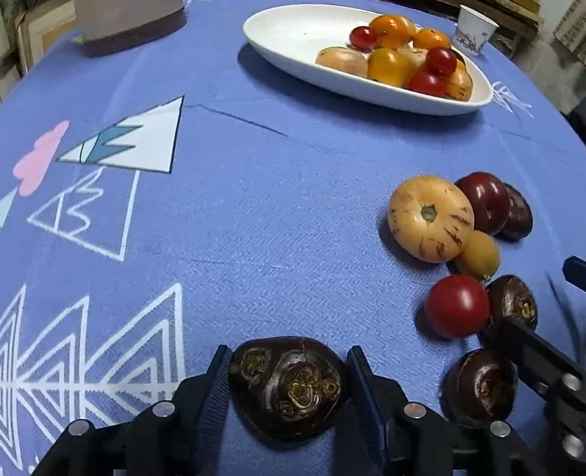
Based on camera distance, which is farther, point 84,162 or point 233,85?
point 233,85

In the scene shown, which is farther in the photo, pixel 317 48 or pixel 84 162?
pixel 317 48

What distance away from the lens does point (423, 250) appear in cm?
13.9

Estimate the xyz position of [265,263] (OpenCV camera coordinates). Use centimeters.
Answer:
(-1.4, 1.2, 14.6)

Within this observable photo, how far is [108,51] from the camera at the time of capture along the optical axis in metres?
0.284

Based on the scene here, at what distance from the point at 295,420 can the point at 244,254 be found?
8.4cm

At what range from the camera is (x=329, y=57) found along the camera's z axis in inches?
7.72

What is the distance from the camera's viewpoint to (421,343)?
5.14 inches

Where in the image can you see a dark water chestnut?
(290, 386)

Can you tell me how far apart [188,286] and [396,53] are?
238 mm

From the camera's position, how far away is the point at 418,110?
200 millimetres

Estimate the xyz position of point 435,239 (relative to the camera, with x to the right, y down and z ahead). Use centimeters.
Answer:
(6.9, -0.1, 13.4)

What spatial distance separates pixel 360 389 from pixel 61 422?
0.142m

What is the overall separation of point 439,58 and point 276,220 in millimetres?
193

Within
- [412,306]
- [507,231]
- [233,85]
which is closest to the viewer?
[412,306]

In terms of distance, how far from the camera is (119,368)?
0.112 meters

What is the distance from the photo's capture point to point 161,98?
21.9cm

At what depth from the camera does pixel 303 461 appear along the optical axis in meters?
0.099
